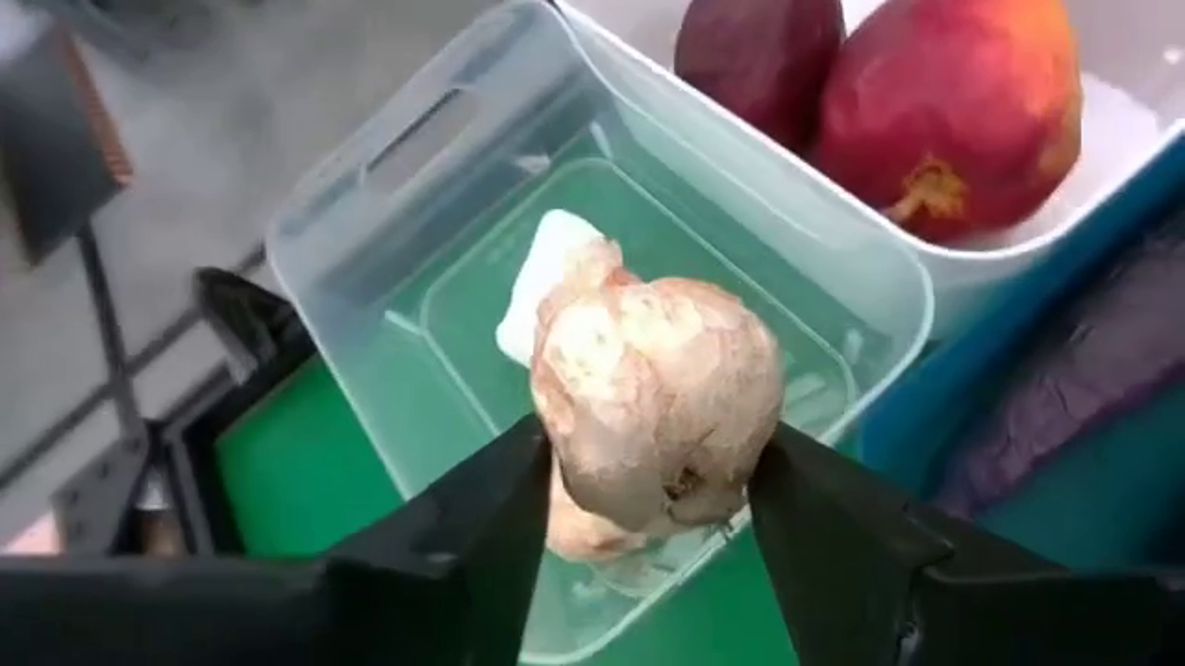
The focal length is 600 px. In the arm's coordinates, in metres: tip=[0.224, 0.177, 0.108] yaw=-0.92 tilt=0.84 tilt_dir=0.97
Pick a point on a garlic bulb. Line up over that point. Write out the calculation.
Garlic bulb: at (652, 417)
Spot straight below the gripper: (653, 444)
Offset right in the picture ≈ 0.006 m
Offset up in the picture ≈ -0.003 m
Picture right, in the arm's axes = (cos(yaw), sin(yaw)) = (cos(-0.92), sin(-0.92)) = (0.606, -0.796)
Picture up, in the arm's axes = (-sin(yaw), cos(yaw)) = (0.796, 0.606)
Move = offset right × picture right + offset up × picture up = 0.006 × (0.606, -0.796) + (-0.003) × (0.796, 0.606) = (0.001, -0.007) m
Target = tip + move = (0.224, 0.177) + (0.001, -0.007) = (0.225, 0.170) m
Length of the move = √(0.001² + (-0.007)²) = 0.007 m
Lined up before the move (within 0.02 m)? 0.007 < 0.02, so yes
